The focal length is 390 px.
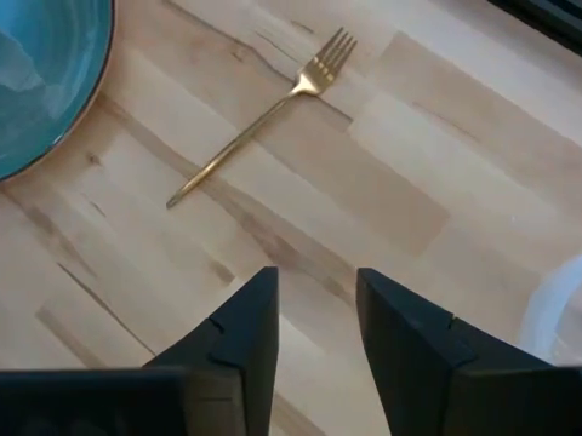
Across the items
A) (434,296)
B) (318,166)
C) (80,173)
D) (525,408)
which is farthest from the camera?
(80,173)

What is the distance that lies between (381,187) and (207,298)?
0.151 metres

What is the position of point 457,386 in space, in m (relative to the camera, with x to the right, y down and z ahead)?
(0.026, 0.027, 0.061)

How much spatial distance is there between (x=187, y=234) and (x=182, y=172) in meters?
0.048

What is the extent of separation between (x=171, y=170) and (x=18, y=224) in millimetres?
140

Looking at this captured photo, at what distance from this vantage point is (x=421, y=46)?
287 millimetres

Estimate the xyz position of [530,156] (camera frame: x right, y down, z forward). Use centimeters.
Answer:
(16.4, -4.2, 26.8)

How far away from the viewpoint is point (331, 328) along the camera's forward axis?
0.278m

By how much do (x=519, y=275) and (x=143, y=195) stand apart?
27.9 centimetres

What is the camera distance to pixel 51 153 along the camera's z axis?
321 mm

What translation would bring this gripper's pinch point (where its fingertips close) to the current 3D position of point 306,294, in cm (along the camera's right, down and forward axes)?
(0.1, 3.7, 17.4)

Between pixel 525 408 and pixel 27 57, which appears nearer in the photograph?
pixel 525 408

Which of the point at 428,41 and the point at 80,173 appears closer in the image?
the point at 428,41

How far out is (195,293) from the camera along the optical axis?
29.5cm

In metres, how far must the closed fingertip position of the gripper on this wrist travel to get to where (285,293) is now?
0.180

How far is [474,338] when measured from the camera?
0.068m

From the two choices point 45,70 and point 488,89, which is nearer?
point 488,89

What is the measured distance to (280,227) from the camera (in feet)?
0.952

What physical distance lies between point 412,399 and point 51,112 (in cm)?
35.1

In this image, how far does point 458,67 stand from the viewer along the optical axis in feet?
0.923

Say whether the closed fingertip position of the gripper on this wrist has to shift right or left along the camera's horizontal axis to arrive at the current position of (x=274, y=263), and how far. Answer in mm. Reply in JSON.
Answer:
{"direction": "left", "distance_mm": 22}

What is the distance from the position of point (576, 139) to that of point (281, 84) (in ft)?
0.689

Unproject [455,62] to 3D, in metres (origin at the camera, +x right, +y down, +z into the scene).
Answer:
(0.118, -0.112, 0.282)

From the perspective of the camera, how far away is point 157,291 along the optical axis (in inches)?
11.79

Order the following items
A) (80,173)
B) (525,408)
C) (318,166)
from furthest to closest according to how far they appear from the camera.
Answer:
(80,173) → (318,166) → (525,408)

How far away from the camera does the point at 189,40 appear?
1.036ft

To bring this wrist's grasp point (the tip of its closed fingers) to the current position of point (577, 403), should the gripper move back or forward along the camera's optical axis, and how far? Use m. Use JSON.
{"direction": "back", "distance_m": 0.070}
